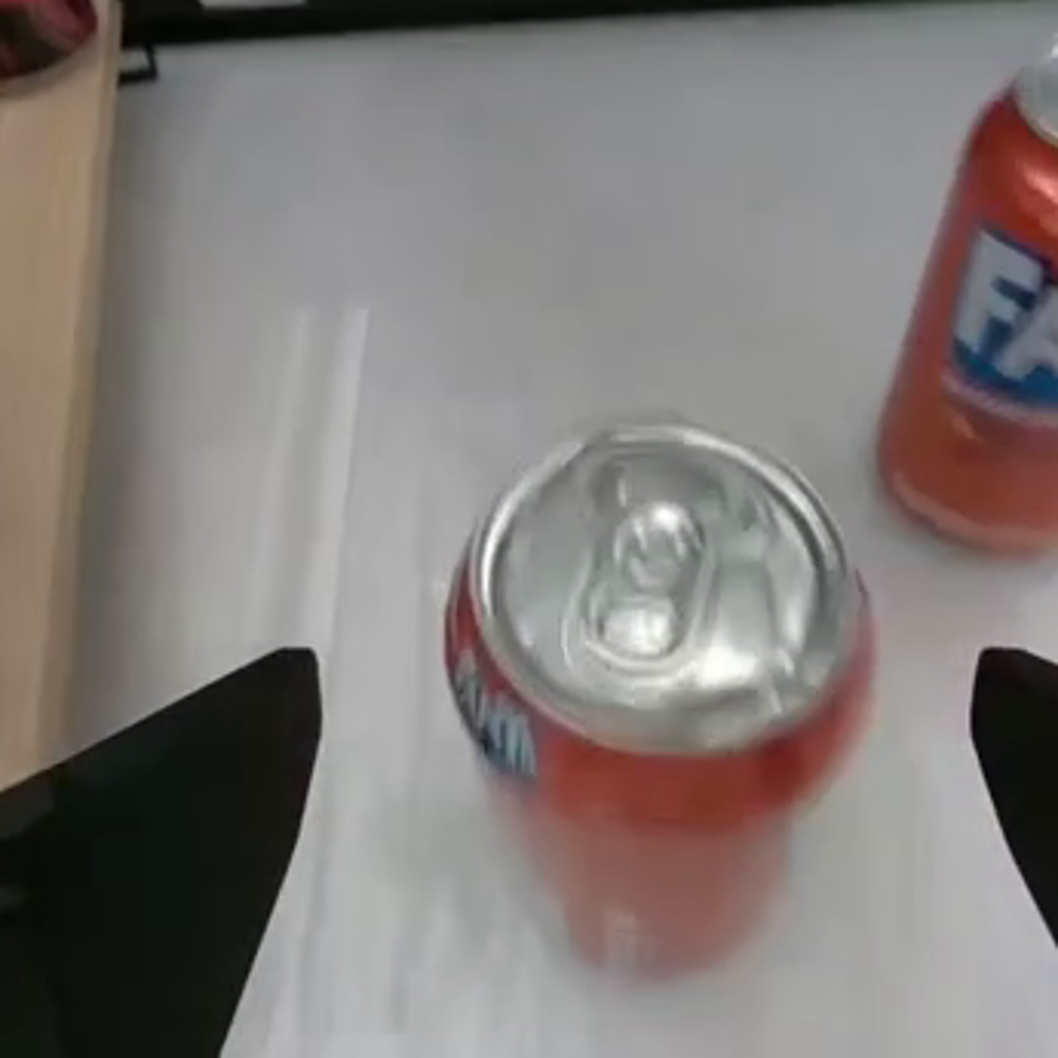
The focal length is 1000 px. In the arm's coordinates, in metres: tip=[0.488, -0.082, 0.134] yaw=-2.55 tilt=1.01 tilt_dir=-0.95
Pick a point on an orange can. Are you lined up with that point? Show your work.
Orange can: at (660, 685)
Spot straight below the gripper: (634, 753)
Error right in the image ≈ 0.003 m
Error up in the image ≈ 0.009 m
Image right, in the arm's axes = (cos(yaw), sin(yaw)) = (cos(-2.55), sin(-2.55)) = (-0.830, -0.558)
Image up, in the arm's axes = (-sin(yaw), cos(yaw)) = (0.558, -0.830)
Move = error right * image right + error up * image up = 0.003 * (-0.830, -0.558) + 0.009 * (0.558, -0.830) = (0.003, -0.009) m
Goal = tip + move = (0.488, -0.082) + (0.003, -0.009) = (0.491, -0.091) m
Length of the move = sqrt(0.003^2 + (-0.009)^2) = 0.009 m
Lined up (within 0.02 m)? 0.009 < 0.02, so yes
